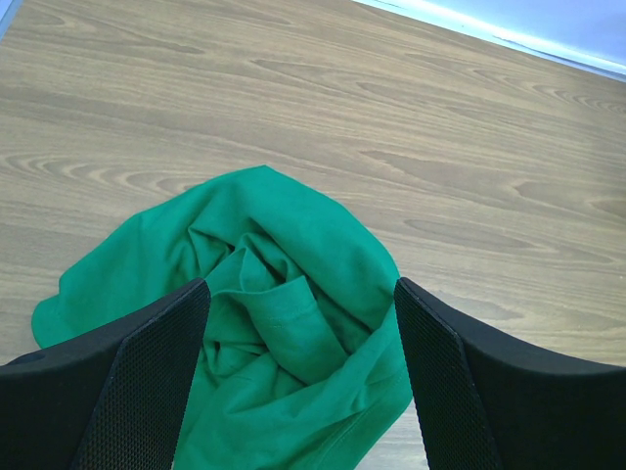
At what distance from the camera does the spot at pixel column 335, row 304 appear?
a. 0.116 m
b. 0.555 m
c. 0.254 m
c

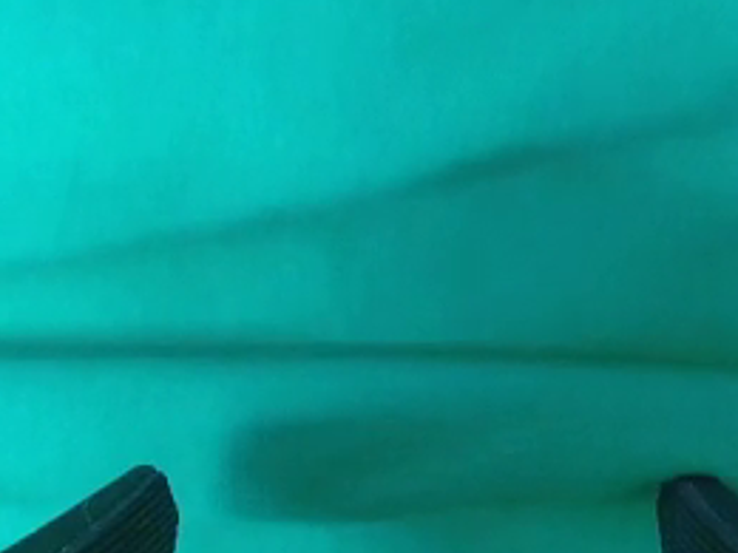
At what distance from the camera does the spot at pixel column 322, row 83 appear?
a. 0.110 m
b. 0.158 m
b

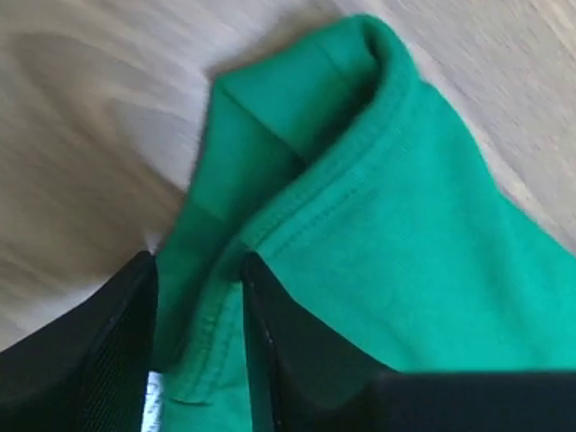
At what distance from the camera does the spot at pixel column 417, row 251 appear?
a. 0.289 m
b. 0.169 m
b

